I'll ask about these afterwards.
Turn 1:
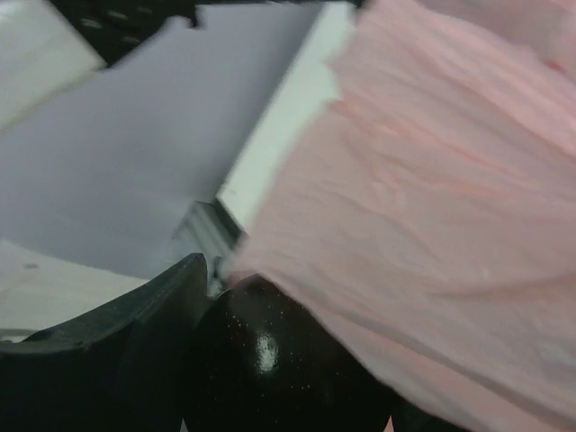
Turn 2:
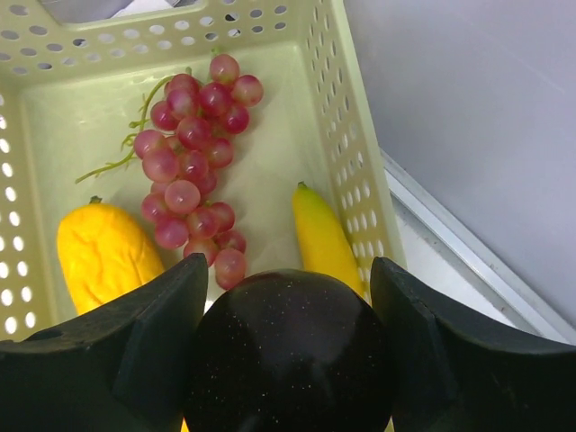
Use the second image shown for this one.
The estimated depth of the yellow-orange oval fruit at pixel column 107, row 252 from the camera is 0.21 meters.
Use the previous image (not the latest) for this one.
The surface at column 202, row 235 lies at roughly 0.70 meters from the camera.
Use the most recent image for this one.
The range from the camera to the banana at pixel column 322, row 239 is 0.23 meters.
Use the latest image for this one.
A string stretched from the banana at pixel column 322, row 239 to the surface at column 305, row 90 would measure 0.11 meters.
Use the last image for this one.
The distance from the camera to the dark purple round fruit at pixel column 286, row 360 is 0.09 meters.
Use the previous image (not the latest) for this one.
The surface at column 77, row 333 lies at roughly 0.07 meters from the camera.
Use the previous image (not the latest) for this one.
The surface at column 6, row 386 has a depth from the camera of 0.05 meters.
